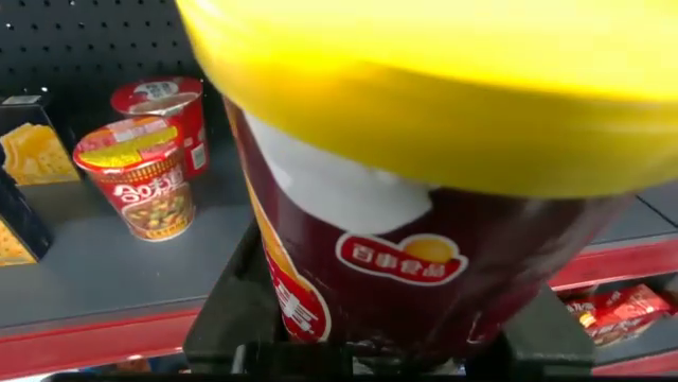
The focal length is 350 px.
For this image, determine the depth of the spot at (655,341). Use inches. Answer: 30 inches
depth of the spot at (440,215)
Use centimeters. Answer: 4 centimeters
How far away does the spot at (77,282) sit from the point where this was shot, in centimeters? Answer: 33 centimeters
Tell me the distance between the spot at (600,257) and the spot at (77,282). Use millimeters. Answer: 535 millimeters
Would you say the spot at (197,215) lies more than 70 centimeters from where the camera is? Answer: no
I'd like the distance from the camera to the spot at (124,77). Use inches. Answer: 18 inches
